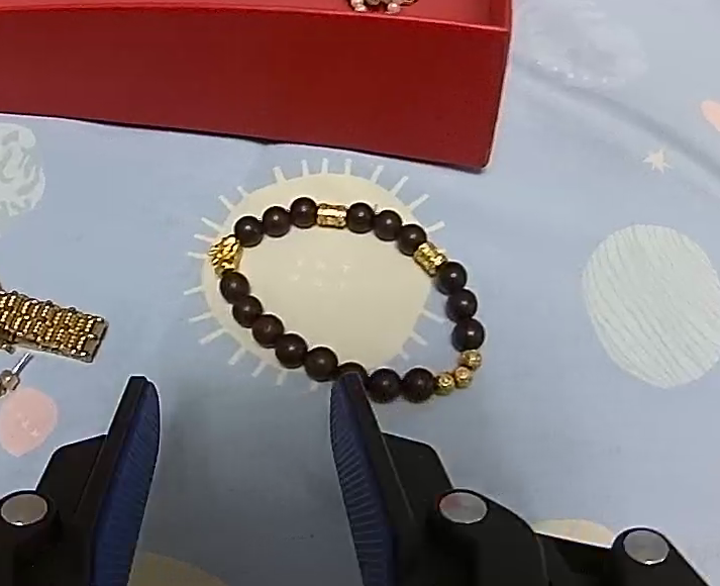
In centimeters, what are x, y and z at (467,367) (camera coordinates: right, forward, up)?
(2.6, 15.1, -1.8)

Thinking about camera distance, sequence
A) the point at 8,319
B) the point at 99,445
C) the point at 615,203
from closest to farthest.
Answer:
the point at 99,445 → the point at 8,319 → the point at 615,203

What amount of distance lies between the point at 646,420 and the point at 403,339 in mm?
67

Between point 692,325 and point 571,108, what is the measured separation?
0.266ft

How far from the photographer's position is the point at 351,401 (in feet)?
0.378

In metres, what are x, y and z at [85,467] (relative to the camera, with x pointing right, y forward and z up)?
(-0.042, 0.088, -0.028)

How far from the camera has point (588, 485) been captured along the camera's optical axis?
137 mm

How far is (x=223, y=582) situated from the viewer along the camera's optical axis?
12.6cm

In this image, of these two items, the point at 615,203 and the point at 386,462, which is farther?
the point at 615,203

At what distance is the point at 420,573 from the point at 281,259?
10.6cm

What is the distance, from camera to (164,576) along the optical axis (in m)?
0.126

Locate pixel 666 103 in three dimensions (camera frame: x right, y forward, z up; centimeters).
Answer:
(11.1, 19.4, 6.2)

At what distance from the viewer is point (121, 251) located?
0.168 meters

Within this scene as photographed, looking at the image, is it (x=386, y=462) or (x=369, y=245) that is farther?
(x=369, y=245)

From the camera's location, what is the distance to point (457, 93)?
153mm

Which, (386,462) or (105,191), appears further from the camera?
(105,191)

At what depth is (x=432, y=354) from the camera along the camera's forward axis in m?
0.155

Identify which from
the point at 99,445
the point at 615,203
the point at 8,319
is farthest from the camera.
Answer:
the point at 615,203

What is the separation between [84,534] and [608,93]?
20.0 cm

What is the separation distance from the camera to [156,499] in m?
0.135

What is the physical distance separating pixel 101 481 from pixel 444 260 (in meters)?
0.105

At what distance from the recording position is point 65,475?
0.086 meters
